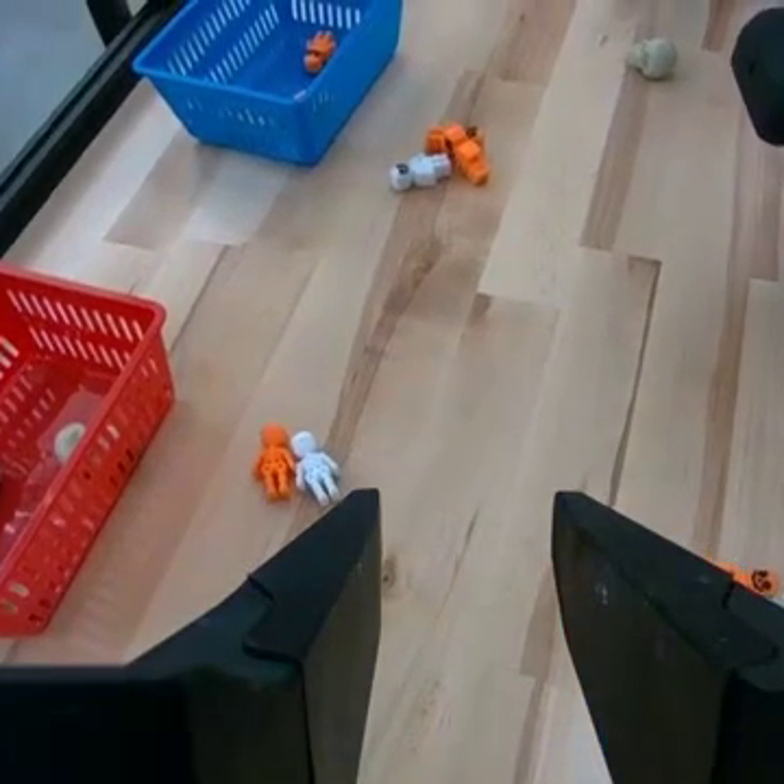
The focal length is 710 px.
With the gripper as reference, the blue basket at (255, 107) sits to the left.
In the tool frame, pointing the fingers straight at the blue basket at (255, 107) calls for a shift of 3.7 in to the left and 2.9 in up.
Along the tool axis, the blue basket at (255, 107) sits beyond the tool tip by 12.5 in.
